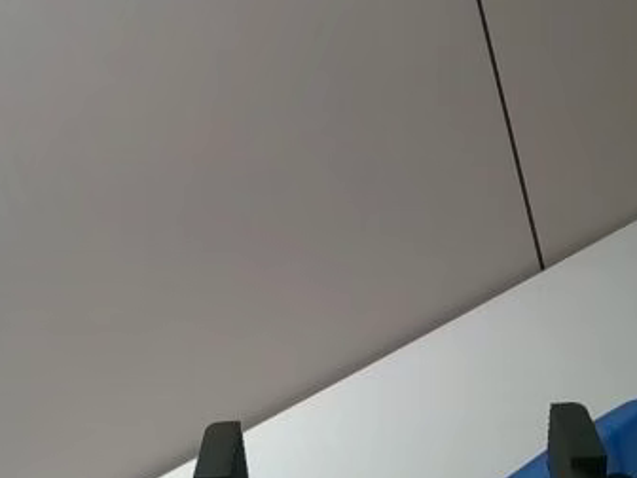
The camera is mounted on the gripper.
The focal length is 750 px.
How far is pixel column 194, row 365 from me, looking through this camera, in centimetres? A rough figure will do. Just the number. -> 54
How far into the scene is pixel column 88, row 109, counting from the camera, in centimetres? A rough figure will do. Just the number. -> 47
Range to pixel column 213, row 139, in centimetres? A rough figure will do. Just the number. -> 51
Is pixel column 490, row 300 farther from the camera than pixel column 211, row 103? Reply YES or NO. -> YES
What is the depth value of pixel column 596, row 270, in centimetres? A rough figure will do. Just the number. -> 62
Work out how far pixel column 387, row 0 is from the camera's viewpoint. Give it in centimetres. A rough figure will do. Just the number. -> 54
